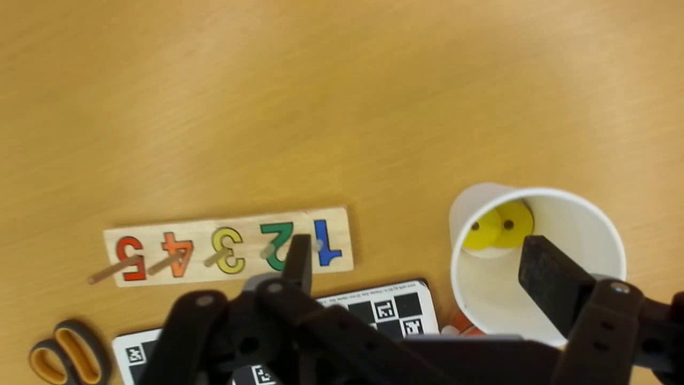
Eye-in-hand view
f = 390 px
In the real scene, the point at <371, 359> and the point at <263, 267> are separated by 261 millimetres, point to point.
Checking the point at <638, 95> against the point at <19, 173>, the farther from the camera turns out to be the point at <19, 173>.
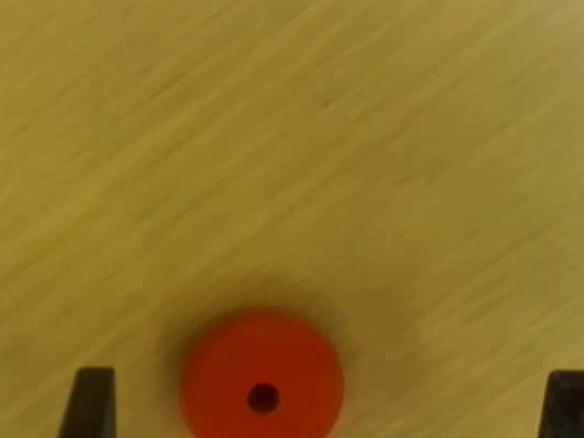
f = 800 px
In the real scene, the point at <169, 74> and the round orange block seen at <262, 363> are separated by 66 millimetres, point to point.
